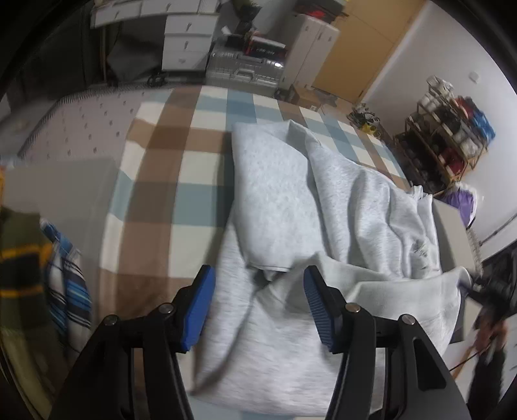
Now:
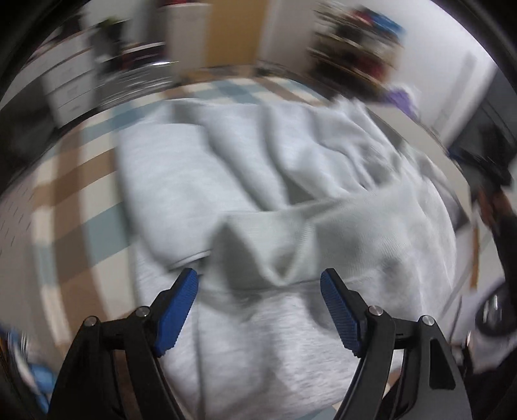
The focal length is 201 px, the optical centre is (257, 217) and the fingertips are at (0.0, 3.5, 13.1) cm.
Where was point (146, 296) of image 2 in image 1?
[223, 278]
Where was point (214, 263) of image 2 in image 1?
[286, 279]
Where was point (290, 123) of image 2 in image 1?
[375, 196]
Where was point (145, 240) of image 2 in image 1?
[240, 235]
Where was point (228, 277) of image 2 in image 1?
[290, 293]
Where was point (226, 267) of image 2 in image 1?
[293, 286]
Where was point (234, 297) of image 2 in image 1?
[285, 308]
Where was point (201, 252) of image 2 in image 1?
[284, 268]
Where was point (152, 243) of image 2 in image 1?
[250, 242]
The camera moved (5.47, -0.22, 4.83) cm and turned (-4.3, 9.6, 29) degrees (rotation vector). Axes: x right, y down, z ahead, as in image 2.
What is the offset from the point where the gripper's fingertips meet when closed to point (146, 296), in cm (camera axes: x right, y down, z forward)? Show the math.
Same point in image 1: (223, 278)
Lens distortion: too large to triangulate
Depth ≈ 15.1 cm
Right of the camera ≈ -10.0 cm
Down from the camera ≈ 7.1 cm
From the fingertips = (right, down, depth) - fingertips = (-10.0, 7.1, 15.1) - (0.0, 3.5, 13.1) = (-10.0, 3.6, 2.0) cm
Between the fingers? no
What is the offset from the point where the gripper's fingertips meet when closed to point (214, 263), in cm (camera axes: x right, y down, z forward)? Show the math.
Same point in image 1: (286, 279)
Lens distortion: too large to triangulate
Depth ≈ 17.0 cm
Right of the camera ≈ -3.8 cm
Down from the camera ≈ 4.0 cm
From the fingertips = (right, down, depth) - fingertips = (-3.8, 4.0, 17.0) - (0.0, 3.5, 13.1) = (-3.8, 0.5, 3.9) cm
Between the fingers? no
